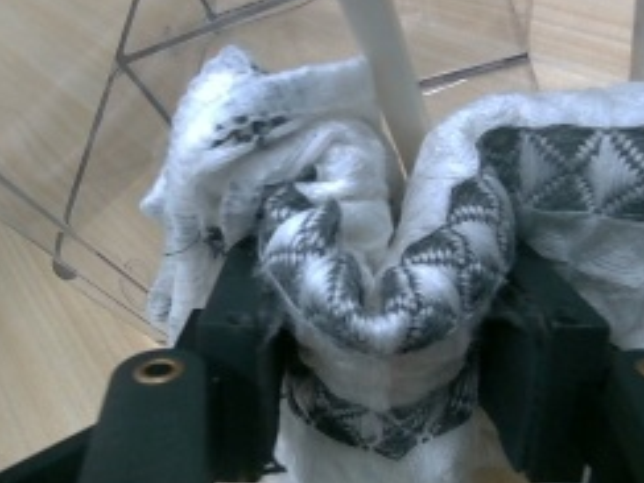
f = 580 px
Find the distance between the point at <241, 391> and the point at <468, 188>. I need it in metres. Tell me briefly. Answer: Going straight from the point at <241, 391> to the point at <468, 188> covers 0.040m.
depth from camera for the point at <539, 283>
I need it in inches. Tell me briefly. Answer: The point at <539, 283> has a depth from the camera of 3.0in.
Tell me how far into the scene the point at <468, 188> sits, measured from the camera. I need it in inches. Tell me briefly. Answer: In this image, the depth of the point at <468, 188> is roughly 3.0in.
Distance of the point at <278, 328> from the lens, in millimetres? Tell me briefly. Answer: The distance from the camera to the point at <278, 328> is 74mm.
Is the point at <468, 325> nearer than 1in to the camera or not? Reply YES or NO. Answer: NO
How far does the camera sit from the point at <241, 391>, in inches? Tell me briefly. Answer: From the viewpoint of this photo, the point at <241, 391> is 2.8in away.
